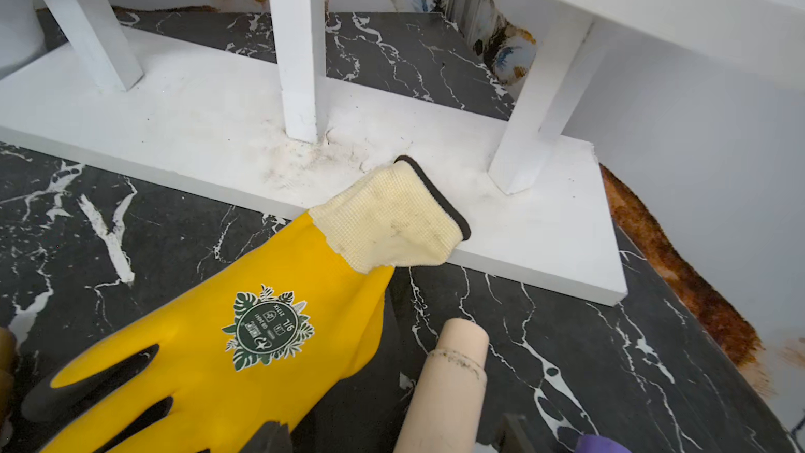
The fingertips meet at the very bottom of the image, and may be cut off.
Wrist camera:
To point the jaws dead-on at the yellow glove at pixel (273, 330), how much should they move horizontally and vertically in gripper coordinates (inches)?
Left by 2.4 inches / down by 1.0 inches.
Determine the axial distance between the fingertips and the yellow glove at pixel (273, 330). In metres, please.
0.070 metres.
